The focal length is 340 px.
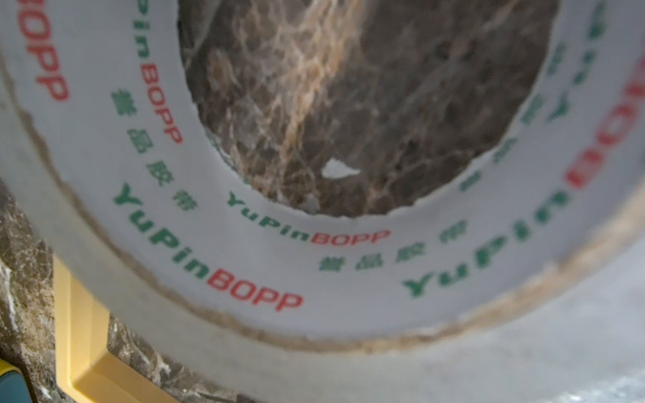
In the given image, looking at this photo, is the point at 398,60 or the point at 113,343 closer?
the point at 398,60

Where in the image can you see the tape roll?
(260, 288)

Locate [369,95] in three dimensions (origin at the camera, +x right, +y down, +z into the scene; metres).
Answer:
(0.009, -0.020, 0.076)

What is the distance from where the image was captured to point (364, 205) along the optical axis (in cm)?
8.3

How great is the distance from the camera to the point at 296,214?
0.086 metres

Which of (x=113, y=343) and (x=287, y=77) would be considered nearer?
(x=287, y=77)

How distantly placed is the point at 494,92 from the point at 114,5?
7.2 cm

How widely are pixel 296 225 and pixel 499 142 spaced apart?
0.141ft

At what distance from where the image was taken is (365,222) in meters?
0.081

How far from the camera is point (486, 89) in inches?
2.80

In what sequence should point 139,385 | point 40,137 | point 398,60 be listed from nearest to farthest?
1. point 40,137
2. point 398,60
3. point 139,385

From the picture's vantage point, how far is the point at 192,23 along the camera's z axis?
79 millimetres

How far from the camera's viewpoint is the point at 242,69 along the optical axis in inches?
3.16

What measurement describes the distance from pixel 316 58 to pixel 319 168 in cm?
2.2

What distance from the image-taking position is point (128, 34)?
2.55 inches

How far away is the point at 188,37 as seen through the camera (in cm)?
8.0

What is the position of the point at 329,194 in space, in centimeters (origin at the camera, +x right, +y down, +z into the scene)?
(0.1, -0.1, 8.4)

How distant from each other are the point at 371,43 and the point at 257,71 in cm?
2.5
